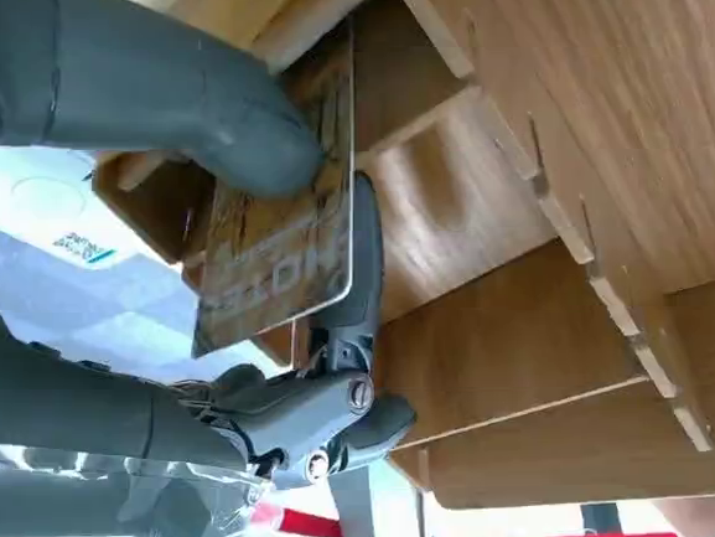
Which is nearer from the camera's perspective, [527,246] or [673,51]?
[673,51]

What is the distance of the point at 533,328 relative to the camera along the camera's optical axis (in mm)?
186

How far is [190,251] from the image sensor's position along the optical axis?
15.4 centimetres

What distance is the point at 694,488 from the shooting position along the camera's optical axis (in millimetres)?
168

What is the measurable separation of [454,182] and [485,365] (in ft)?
0.214

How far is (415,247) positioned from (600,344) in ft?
0.223

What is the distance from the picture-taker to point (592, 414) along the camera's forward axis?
0.196 metres

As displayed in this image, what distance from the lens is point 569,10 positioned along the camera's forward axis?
134 millimetres

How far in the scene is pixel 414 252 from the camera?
7.89 inches

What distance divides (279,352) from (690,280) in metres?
0.144

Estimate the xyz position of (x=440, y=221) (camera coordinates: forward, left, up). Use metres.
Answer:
(0.188, -0.028, 0.016)

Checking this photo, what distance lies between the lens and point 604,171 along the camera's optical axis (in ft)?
0.536

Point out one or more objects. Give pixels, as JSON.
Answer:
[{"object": "card", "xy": [283, 239]}]

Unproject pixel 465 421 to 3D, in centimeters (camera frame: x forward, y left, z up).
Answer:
(18.8, -3.7, -5.3)

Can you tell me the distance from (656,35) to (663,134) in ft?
0.096

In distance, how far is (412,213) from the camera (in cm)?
18.7

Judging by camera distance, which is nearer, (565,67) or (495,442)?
(565,67)

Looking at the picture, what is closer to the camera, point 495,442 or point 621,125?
point 621,125
